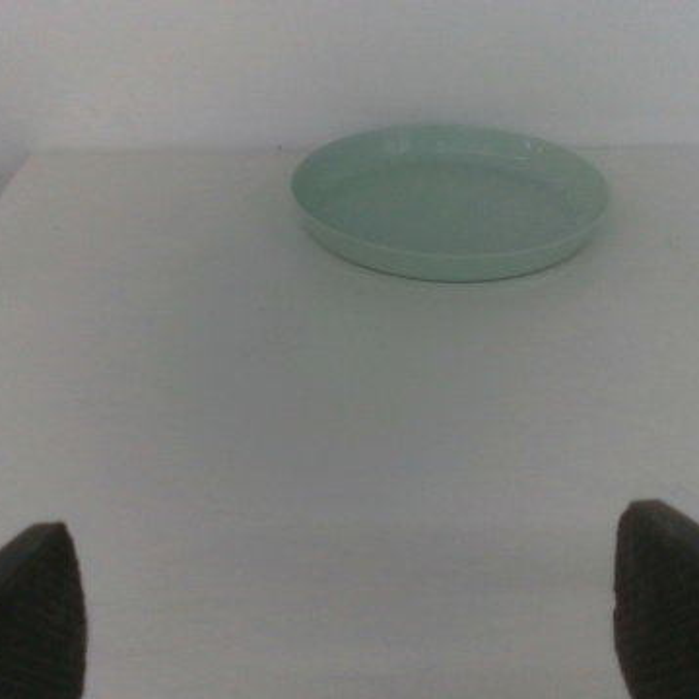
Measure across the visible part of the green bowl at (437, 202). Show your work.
Physical span ≈ 18.1 cm
Edge pixels: (298, 203), (606, 203)
Apparent span = 606 - 298 = 308 px
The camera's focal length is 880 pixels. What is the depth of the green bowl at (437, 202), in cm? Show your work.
Depth = focal length × physical span / apparent span = 880 × 18.1 / 308 = 51.7 cm
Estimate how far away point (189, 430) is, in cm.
36.7
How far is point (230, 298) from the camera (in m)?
0.457
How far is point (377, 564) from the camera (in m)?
0.303
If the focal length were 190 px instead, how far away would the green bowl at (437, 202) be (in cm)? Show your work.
Depth = focal length × physical span / apparent span = 190 × 18.1 / 308 = 11.2 cm
